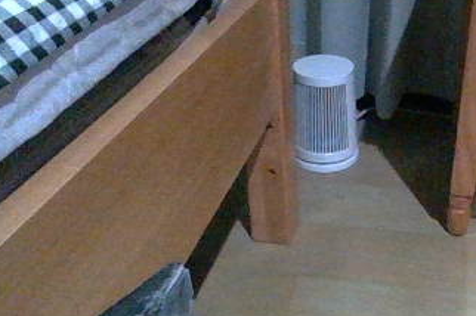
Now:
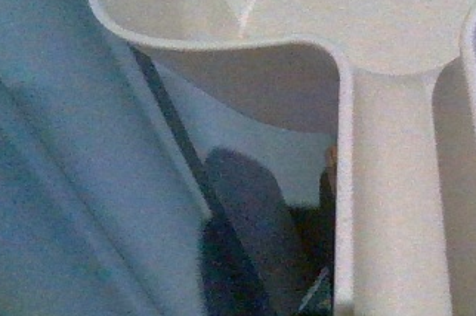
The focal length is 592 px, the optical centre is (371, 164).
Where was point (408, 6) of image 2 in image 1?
out of view
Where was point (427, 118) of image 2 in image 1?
out of view
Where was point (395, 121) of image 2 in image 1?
out of view
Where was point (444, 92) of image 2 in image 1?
out of view
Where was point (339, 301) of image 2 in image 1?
on the gripper
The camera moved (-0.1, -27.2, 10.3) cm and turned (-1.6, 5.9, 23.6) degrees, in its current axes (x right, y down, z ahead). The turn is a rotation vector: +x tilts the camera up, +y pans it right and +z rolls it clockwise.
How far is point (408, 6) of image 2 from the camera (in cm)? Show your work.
Match in image 1: out of view, so can't triangulate
Depth by eye ≈ 22.2 cm
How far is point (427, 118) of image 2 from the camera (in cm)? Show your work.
Match in image 1: out of view, so can't triangulate
Depth by eye ≈ 11.8 cm
